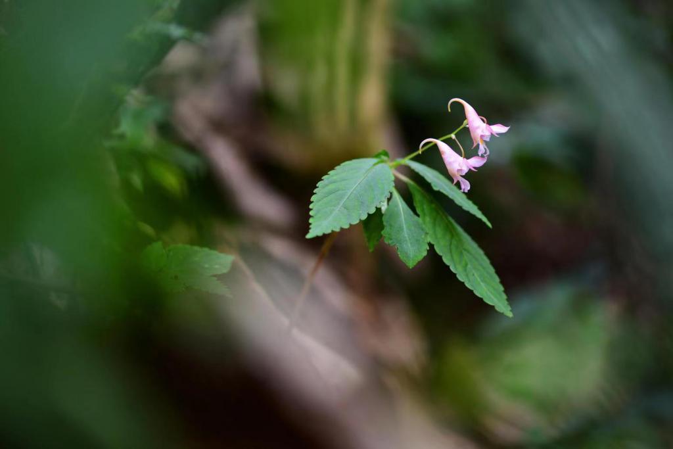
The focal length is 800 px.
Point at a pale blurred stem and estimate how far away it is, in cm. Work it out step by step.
Location: (310, 281)
Edge pixels: (287, 330), (332, 232)
Span in pixels = √((332 - 287)² + (330 - 232)²) = 108 px
True span ≈ 6.6 cm
Depth = focal length × true span / span in pixels = 800 × 6.6 / 108 = 48.9 cm
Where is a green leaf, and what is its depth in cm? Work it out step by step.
Location: (460, 251)
Edge pixels: (409, 183), (510, 315)
Span in pixels = √((510 - 409)² + (315 - 183)²) = 166 px
True span ≈ 8.6 cm
Depth = focal length × true span / span in pixels = 800 × 8.6 / 166 = 41.4 cm
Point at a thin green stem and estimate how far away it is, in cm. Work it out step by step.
Location: (426, 147)
Edge pixels: (390, 167), (466, 124)
Span in pixels = √((466 - 390)² + (167 - 124)²) = 87 px
True span ≈ 4.5 cm
Depth = focal length × true span / span in pixels = 800 × 4.5 / 87 = 41.4 cm
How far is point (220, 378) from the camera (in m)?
0.388
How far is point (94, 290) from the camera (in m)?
0.306
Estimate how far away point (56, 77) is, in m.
0.268
